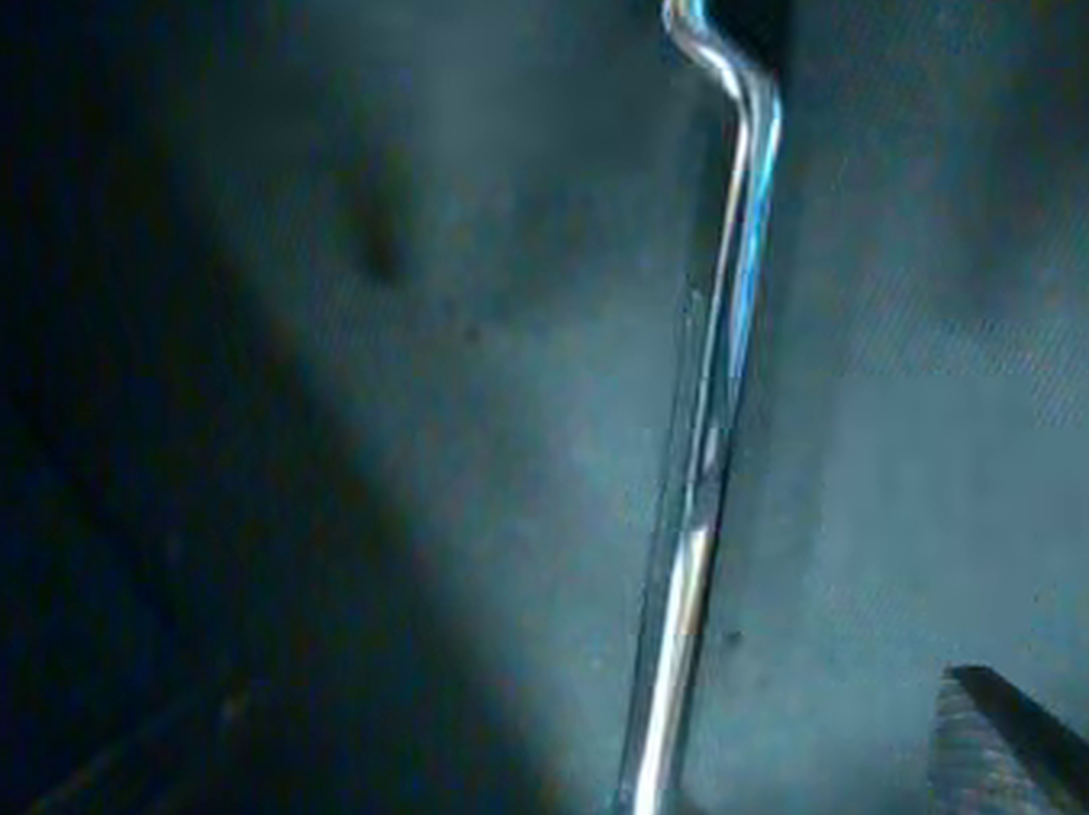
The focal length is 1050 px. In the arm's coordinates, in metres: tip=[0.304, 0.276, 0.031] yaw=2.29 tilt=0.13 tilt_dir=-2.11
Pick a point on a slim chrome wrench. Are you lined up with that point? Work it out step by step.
Slim chrome wrench: pixel (710, 372)
Spot straight below the gripper: (622, 513)
Error right in the picture ≈ 0.011 m
Error up in the picture ≈ 0.020 m
Picture right, in the arm's axes = (cos(yaw), sin(yaw)) = (cos(2.29), sin(2.29)) = (-0.659, 0.752)
Picture up, in the arm's axes = (-sin(yaw), cos(yaw)) = (-0.752, -0.659)
Move = error right × picture right + error up × picture up = 0.011 × (-0.659, 0.752) + 0.020 × (-0.752, -0.659) = (-0.022, -0.005) m
New position = tip + move = (0.304, 0.276) + (-0.022, -0.005) = (0.282, 0.271) m
Length of the move = √((-0.022)² + (-0.005)²) = 0.023 m
Lined up (within 0.02 m)? 0.023 ≥ 0.02, so no
